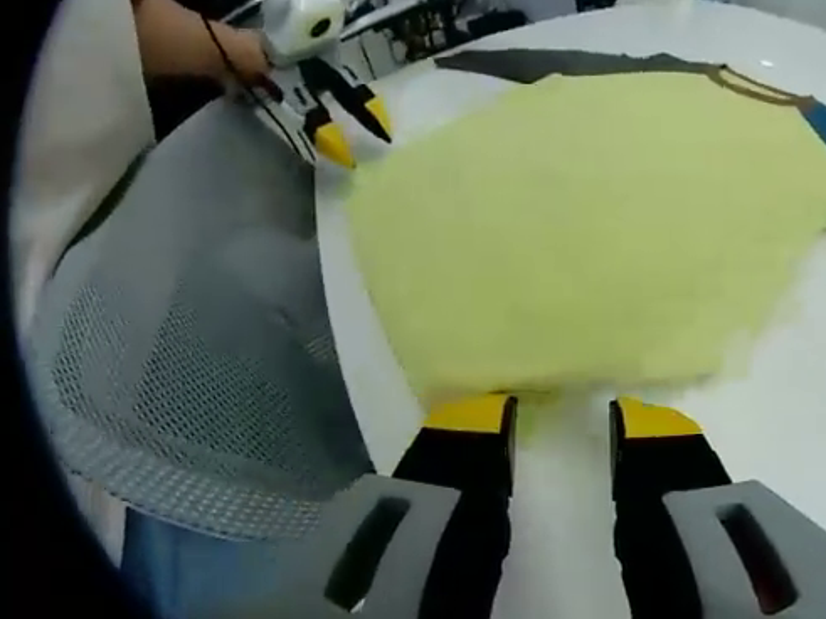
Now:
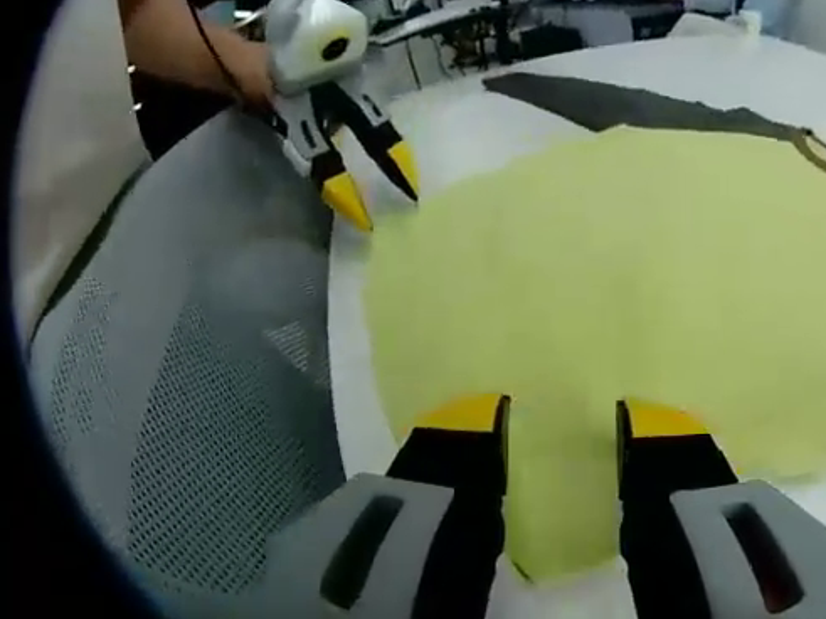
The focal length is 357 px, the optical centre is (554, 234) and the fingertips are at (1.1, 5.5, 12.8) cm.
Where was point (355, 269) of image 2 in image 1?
[338, 207]
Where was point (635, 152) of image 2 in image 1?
[567, 93]
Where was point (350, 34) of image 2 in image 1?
[332, 15]
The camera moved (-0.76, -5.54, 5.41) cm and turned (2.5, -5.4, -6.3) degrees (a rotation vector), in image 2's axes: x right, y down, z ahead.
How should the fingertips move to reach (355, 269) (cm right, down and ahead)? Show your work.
Same point in image 1: (338, 207)
Lens distortion: too large to triangulate
Depth ≈ 23.1 cm
Right of the camera ≈ -14.5 cm
Down from the camera ≈ 2.6 cm
From the fingertips = (right, down, depth) − fingertips = (-14.5, 2.6, 23.1) − (1.1, 5.5, 12.8) = (-15.6, -2.9, 10.3) cm
Would closing now pinch that exact spot? no
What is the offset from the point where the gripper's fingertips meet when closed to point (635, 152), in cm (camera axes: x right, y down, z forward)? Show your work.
Same point in image 1: (567, 93)
Lens distortion: too large to triangulate
Depth ≈ 30.1 cm
Right of the camera ≈ 7.0 cm
Down from the camera ≈ -7.2 cm
From the fingertips = (right, down, depth) − fingertips = (7.0, -7.2, 30.1) − (1.1, 5.5, 12.8) = (5.9, -12.7, 17.3) cm
Would closing now pinch that exact spot? no
